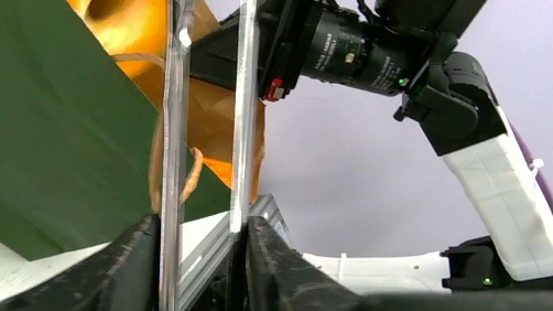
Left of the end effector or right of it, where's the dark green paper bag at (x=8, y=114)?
left
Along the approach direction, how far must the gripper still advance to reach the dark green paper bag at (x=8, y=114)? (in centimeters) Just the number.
13.4
